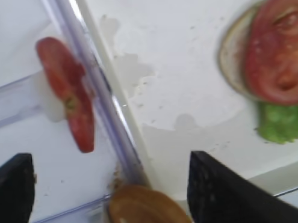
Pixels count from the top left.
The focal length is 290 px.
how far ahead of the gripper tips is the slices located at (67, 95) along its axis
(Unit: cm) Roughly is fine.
10 centimetres
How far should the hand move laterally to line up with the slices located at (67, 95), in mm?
left: 30 millimetres
